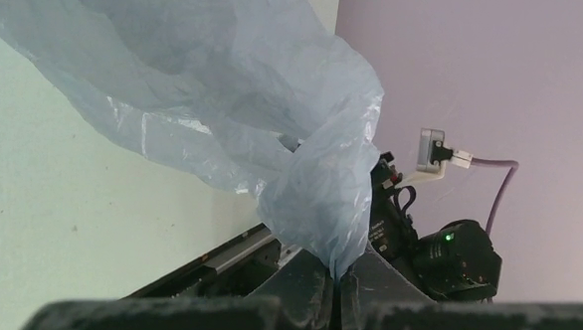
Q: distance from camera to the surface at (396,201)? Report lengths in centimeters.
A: It's roughly 40.5 centimeters from the lens.
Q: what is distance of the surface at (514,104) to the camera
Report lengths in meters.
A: That's 0.708 meters.
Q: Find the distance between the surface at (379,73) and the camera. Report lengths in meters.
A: The camera is 0.815 meters from the surface at (379,73).
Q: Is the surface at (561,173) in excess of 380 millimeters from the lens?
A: Yes
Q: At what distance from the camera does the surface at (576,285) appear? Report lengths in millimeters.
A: 700 millimeters.
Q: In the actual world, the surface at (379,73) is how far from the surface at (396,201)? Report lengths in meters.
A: They're about 0.466 meters apart.
